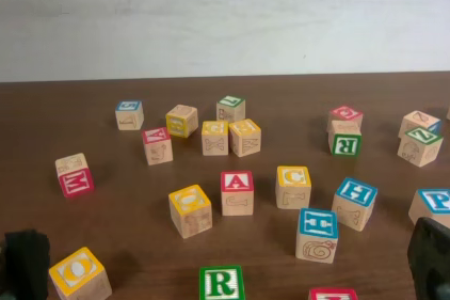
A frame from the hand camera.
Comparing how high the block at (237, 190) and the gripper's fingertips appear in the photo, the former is higher.
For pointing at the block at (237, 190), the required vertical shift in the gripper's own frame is down.
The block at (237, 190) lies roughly 8.9 inches from the fingertips.
